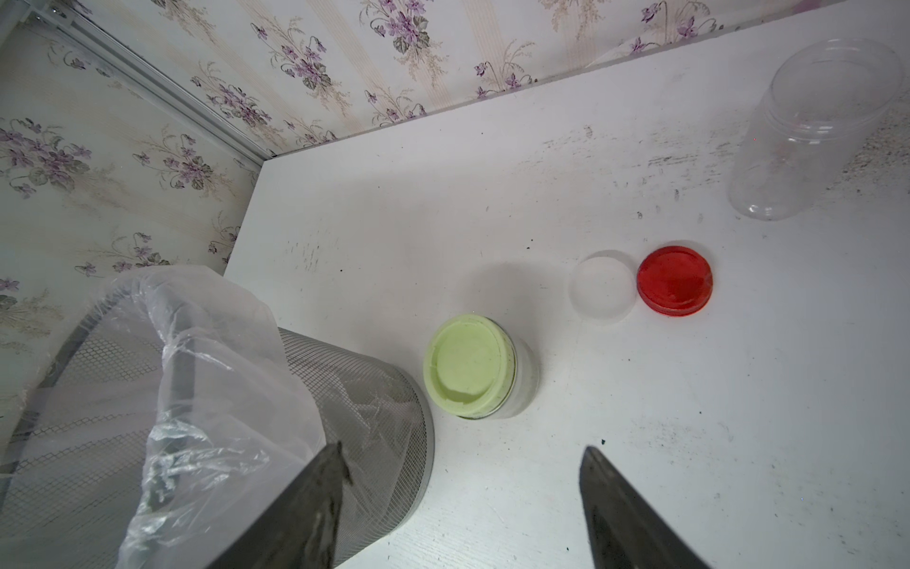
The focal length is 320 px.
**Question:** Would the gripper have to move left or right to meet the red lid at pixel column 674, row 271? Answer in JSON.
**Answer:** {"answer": "right"}

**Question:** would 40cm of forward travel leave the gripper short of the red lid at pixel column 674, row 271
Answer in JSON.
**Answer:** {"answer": false}

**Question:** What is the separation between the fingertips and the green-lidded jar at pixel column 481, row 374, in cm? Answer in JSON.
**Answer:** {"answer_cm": 17.4}

